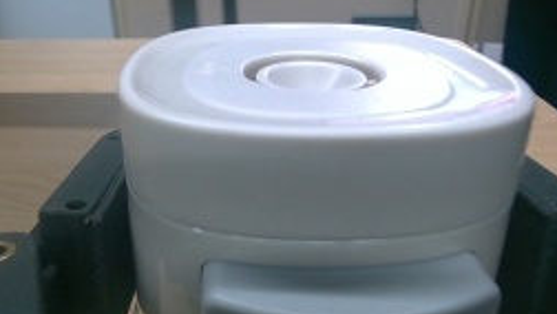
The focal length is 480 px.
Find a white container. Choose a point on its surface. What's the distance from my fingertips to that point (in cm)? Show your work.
Where the fingertips would meet: at (291, 160), depth ≈ 11.2 cm
White container: at (328, 138), depth ≈ 5.7 cm
Forward = object depth - fingertip depth = 5.7 - 11.2 = -5.5 cm
Right of the fingertips ≈ 0.0 cm
Down from the fingertips ≈ -0.7 cm
Straight-line distance = √(forward² + right² + down²) = √((-5.5)² + 0.0² + (-0.7)²) = 5.5 cm
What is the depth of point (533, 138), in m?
0.357
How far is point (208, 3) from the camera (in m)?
1.554
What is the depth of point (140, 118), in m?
0.064
